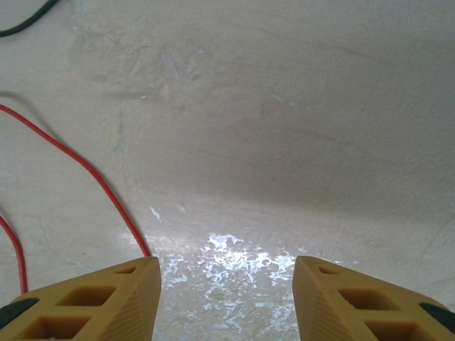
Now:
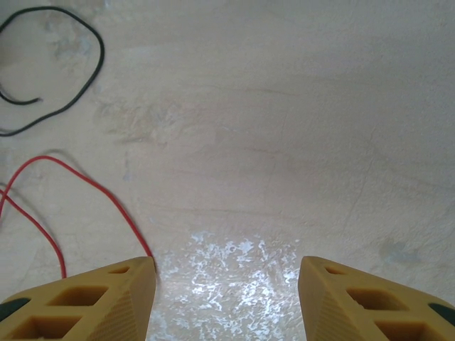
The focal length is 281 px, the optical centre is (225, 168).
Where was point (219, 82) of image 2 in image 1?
[276, 25]
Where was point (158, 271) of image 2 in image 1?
[160, 276]
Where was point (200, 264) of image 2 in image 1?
[219, 276]
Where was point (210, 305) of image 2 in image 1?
[226, 326]
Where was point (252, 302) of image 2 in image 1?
[282, 328]
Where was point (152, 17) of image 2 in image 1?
out of view
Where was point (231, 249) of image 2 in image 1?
[264, 262]
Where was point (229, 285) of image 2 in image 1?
[256, 305]
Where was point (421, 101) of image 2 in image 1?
out of view
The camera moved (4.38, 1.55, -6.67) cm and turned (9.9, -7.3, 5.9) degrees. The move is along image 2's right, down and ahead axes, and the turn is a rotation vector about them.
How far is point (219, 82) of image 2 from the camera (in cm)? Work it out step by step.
Same point in image 1: (276, 25)
Lens distortion: small
Corrected for the turn = (276, 25) rotated by (-9.9, 7.3, -5.9) degrees = (297, 73)
Disparity in x = 297 - 219 = 78 px
Pixels from centre = 297 - 225 = 72 px
Depth = (focal length · move right - pixels from centre · move ahead) / disparity = (281 · 4.38 - 72 · (-6.67)) / 78 = (1230.78 - (-480.24)) / 78 = 1711.02 / 78 = 21.9 cm
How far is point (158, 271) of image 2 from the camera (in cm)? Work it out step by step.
Same point in image 1: (160, 276)
Lens distortion: small
Corrected for the turn = (160, 276) rotated by (-9.9, 7.3, -5.9) degrees = (208, 338)
Disparity in y = 338 - 271 = 67 px
Pixels from centre = 338 - 168 = 170 px
Depth = (focal length · move down - pixels from centre · move ahead) / disparity = (281 · 1.55 - 170 · (-6.67)) / 67 = (435.55 - (-1133.9)) / 67 = 1569.45 / 67 = 23.4 cm
